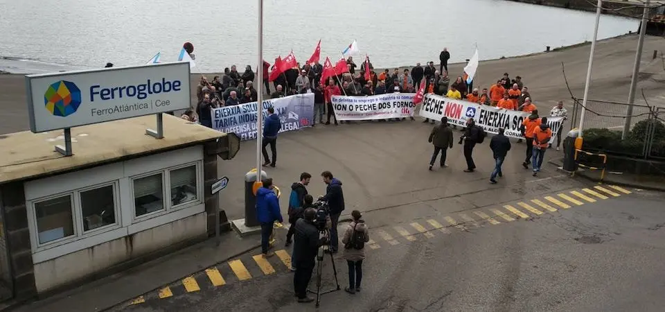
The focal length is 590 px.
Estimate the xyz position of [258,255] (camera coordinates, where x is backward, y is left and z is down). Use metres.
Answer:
(-11.68, 1.48, 1.97)

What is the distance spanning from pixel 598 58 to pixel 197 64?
29676 mm

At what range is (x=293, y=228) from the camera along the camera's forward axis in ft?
38.7

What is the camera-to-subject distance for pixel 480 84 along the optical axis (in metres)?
32.8

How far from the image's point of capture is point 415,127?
73.3ft

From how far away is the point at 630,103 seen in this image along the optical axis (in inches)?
709

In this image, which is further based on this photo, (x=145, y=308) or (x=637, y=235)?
(x=637, y=235)

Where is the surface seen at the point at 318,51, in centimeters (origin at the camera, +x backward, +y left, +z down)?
(-2445, 56, -433)

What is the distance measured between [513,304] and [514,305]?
48mm

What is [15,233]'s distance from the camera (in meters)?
9.19

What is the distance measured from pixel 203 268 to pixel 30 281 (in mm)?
2904

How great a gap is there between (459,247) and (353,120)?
11034 millimetres

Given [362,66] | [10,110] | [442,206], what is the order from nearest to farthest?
[442,206] < [10,110] < [362,66]

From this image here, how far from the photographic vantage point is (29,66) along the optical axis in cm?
4000

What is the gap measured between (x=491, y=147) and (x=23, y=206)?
39.4 ft

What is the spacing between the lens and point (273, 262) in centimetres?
1141

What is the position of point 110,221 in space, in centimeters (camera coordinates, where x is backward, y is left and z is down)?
(-1056, 398, 117)

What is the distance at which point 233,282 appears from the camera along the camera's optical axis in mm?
10609

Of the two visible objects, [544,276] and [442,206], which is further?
[442,206]

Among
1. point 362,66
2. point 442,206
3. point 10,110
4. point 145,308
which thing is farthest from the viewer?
point 362,66

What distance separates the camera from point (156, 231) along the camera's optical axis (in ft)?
37.0

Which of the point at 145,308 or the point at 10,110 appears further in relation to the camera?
the point at 10,110

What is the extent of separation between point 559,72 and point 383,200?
85.8ft
